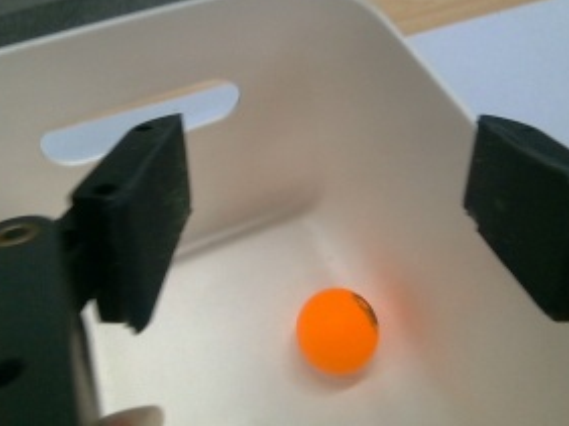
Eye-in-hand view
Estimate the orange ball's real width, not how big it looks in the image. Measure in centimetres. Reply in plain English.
My estimate is 4.1 centimeters.
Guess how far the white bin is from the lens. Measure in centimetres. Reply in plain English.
The depth is 24.1 centimeters.
